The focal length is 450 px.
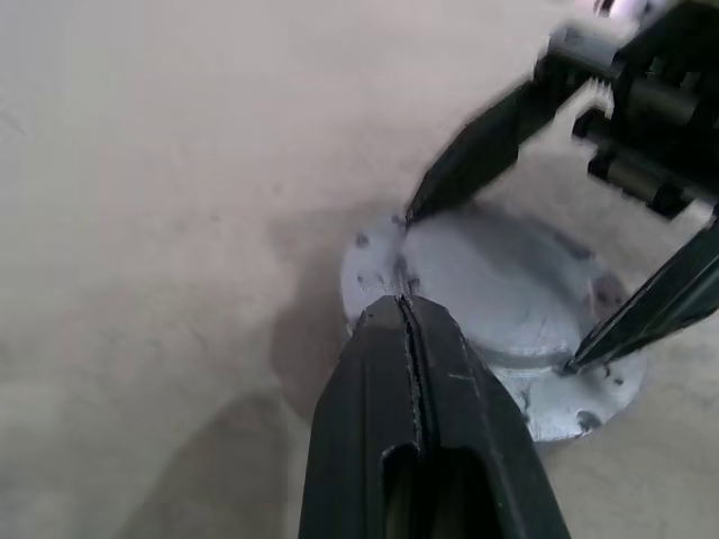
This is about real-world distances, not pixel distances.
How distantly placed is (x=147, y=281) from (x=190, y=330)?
29mm

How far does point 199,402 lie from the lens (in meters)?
0.13

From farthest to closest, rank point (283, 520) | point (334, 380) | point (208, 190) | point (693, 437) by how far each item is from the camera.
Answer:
point (208, 190), point (693, 437), point (283, 520), point (334, 380)

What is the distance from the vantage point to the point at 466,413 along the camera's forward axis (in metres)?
0.06

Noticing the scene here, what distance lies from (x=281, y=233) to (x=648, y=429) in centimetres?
15.2

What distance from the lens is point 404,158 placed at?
9.22 inches

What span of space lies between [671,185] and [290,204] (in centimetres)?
14.5

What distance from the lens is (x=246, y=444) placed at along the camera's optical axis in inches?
4.97

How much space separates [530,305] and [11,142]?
0.24 meters

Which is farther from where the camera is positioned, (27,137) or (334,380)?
(27,137)

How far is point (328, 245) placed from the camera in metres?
0.18

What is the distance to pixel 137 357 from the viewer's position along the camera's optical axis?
14.0 cm

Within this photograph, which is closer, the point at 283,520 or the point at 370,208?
the point at 283,520

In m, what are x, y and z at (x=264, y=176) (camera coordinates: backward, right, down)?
(-0.211, -0.046, -0.045)

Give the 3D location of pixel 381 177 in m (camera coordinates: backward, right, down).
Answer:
(-0.220, 0.011, -0.046)

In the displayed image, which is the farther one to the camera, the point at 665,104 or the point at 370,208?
the point at 370,208

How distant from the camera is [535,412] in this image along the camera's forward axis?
11.0 centimetres

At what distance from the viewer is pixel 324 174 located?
0.22 m

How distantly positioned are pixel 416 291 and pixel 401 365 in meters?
0.06

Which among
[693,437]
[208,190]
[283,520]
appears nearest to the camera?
[283,520]

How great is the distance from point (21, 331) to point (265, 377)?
0.08m

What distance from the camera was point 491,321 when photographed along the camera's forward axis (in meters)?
0.12

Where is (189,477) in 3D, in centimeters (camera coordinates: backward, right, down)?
(-11.8, -4.7, 5.7)
